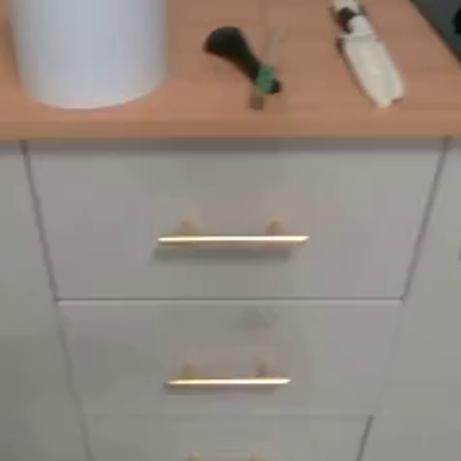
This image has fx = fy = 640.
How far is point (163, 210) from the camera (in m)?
0.614
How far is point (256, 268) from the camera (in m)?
0.662
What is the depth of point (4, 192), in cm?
60.3
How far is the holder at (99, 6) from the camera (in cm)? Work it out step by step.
Physical size ~ 12.8 cm
Edges: (10, 9), (163, 5)
Size in pixels = sqrt((163 - 10)**2 + (9 - 5)**2) = 153 px
Depth = focal length * physical size / size in pixels = 640 * 12.8 / 153 = 53.5 cm
